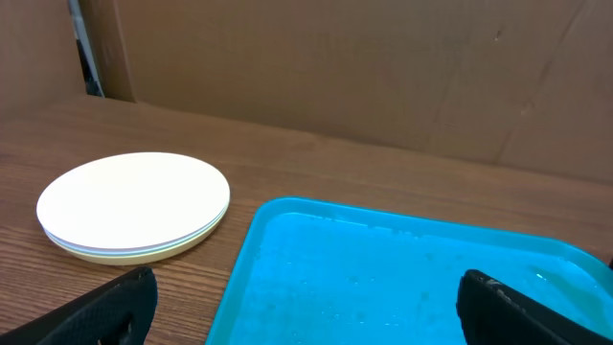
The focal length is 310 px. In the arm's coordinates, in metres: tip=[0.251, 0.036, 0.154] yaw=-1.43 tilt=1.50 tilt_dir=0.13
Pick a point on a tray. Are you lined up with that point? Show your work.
Tray: pixel (383, 278)
Where the gripper would land if it went straight down: below the picture
Error right in the picture ≈ 0.102 m
Error up in the picture ≈ 0.154 m
Picture right, in the arm's axes = (cos(yaw), sin(yaw)) = (cos(-1.43), sin(-1.43)) = (0.140, -0.990)
Picture up, in the arm's axes = (-sin(yaw), cos(yaw)) = (0.990, 0.140)
Move = error right · picture right + error up · picture up = 0.102 · (0.140, -0.990) + 0.154 · (0.990, 0.140) = (0.167, -0.079) m
Target = tip + move = (0.251, 0.036) + (0.167, -0.079) = (0.418, -0.043) m
Distance to move = √(0.167² + (-0.079)²) = 0.185 m
Lined up (within 0.02 m)? 0.185 ≥ 0.02, so no
